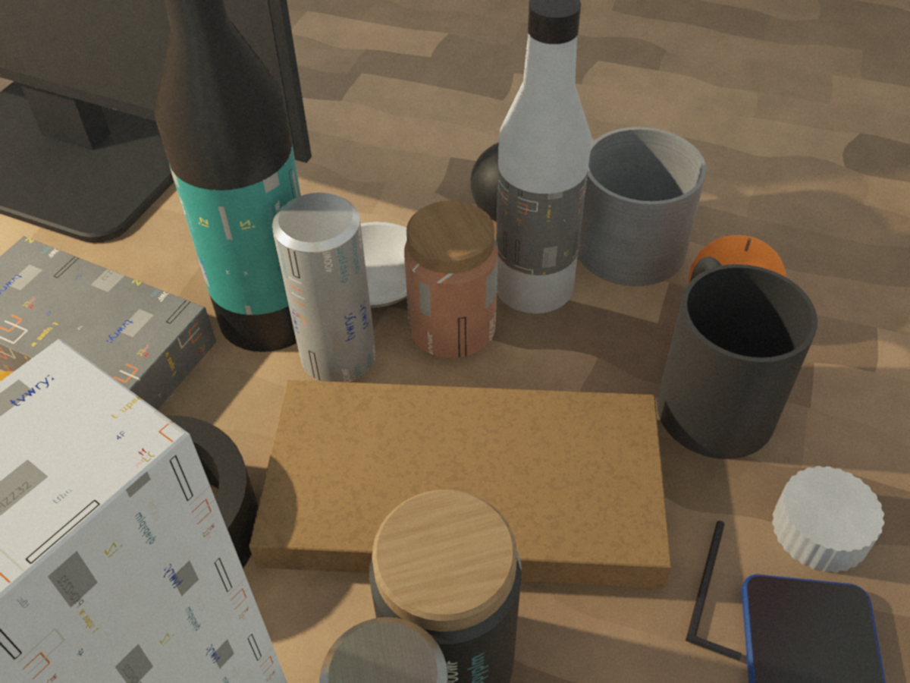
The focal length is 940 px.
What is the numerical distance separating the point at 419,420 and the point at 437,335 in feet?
0.23

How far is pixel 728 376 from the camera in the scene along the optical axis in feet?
1.80

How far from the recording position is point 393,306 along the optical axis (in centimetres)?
70.0

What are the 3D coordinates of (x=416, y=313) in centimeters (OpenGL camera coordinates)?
(-2.6, 1.9, -64.0)

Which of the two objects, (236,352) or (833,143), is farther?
(833,143)

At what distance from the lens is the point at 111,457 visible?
0.25m

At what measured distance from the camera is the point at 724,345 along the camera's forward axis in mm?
638

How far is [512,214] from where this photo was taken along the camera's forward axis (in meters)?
0.63

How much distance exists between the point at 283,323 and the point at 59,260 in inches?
6.93

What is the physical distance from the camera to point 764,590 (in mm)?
540

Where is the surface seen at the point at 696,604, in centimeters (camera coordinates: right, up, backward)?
(13.9, -15.2, -53.9)

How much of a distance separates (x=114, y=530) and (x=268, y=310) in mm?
402

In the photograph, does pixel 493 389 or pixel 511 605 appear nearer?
pixel 511 605

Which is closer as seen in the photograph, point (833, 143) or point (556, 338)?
point (556, 338)

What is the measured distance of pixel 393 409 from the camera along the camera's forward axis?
0.60m

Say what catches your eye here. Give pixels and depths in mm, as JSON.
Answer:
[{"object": "box", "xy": [98, 319], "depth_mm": 643}, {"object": "jar", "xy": [451, 278], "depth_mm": 602}]

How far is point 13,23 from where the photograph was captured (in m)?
0.72

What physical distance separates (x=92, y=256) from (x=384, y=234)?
23.2cm
